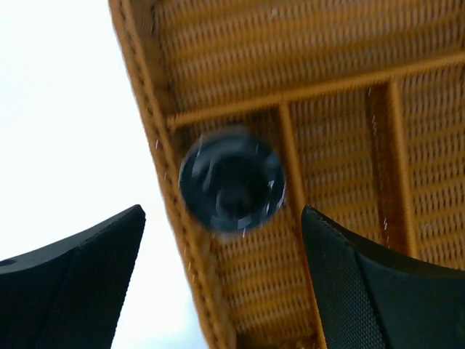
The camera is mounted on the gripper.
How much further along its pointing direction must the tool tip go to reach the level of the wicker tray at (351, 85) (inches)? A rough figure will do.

around 4 in

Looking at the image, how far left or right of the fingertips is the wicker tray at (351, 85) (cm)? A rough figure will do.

9 cm to the right

